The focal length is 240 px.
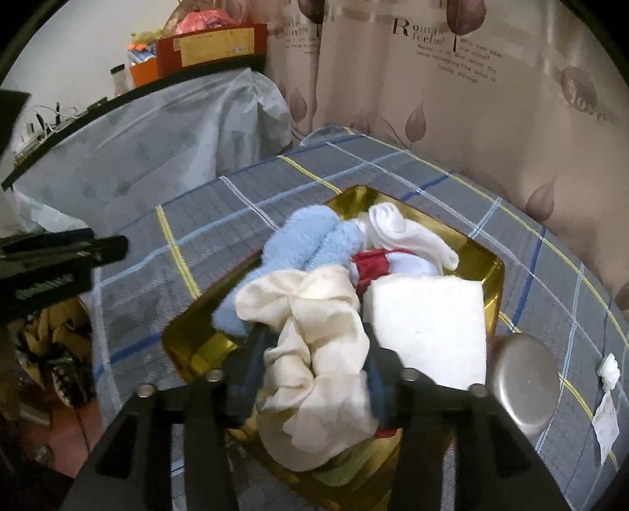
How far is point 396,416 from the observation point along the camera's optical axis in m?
0.063

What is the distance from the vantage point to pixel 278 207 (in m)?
0.293

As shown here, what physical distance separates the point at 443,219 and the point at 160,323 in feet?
1.139

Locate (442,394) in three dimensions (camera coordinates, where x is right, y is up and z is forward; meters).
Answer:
(0.044, -0.044, 0.066)

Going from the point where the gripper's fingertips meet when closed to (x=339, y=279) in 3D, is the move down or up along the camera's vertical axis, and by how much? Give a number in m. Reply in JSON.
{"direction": "up", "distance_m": 0.031}

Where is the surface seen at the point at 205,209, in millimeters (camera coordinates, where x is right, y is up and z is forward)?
(-142, 75, 289)

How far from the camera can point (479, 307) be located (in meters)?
0.103

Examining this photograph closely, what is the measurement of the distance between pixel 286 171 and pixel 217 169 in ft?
1.530

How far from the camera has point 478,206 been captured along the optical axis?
31.3 centimetres

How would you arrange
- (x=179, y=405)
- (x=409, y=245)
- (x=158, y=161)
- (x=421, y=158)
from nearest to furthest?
(x=179, y=405) → (x=409, y=245) → (x=421, y=158) → (x=158, y=161)

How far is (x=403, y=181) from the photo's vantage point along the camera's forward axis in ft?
1.140

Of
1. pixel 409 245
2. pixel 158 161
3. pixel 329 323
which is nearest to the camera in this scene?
pixel 329 323

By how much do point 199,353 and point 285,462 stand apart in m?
0.111

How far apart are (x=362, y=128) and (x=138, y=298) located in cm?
56.5

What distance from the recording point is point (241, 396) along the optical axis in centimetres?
6.8

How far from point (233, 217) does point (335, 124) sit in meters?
0.383

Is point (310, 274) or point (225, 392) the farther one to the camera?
point (310, 274)

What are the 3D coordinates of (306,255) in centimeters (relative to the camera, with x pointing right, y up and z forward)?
(-0.4, 0.7, 14.5)

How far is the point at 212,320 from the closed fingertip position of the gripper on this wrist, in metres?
0.084

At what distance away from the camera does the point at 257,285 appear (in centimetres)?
11.5

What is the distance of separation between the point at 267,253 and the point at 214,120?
671mm

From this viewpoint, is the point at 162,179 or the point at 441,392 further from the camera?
the point at 162,179

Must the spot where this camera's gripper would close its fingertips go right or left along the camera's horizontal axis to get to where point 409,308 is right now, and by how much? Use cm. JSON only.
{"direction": "right", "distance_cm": 4.4}

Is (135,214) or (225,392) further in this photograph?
(135,214)

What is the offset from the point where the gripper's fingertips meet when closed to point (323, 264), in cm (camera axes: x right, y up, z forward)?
(0.5, 3.8, 1.3)

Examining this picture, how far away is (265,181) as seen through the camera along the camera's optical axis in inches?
13.18

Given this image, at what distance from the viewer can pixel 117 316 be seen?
0.576 feet
